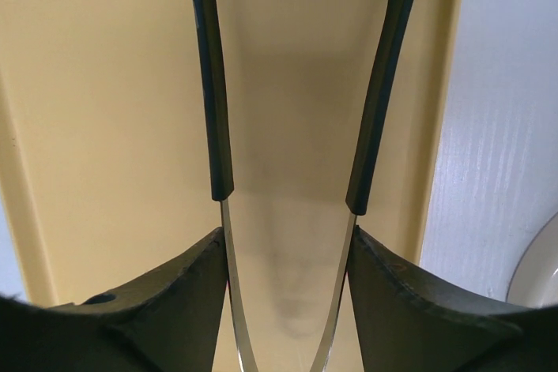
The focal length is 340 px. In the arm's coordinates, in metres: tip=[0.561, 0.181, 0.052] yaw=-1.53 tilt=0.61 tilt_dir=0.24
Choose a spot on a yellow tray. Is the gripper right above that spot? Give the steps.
Yellow tray: at (84, 65)
Spot straight below the gripper: (296, 210)
Gap right in the image ~ -0.106 m
Gap up in the image ~ 0.073 m
Image right, in the arm's axes = (cos(yaw), sin(yaw)) = (cos(-1.53), sin(-1.53)) = (0.041, -0.999)
Image up, in the arm's axes = (-sin(yaw), cos(yaw)) = (0.999, 0.041)
Move = gap right * image right + gap up * image up = -0.106 * (0.041, -0.999) + 0.073 * (0.999, 0.041) = (0.069, 0.109) m
New position = tip + move = (0.561, 0.181) + (0.069, 0.109) = (0.630, 0.290) m
Length of the move = sqrt(0.069**2 + 0.109**2) = 0.129 m
Lined up (within 0.02 m)? 0.129 >= 0.02, so no
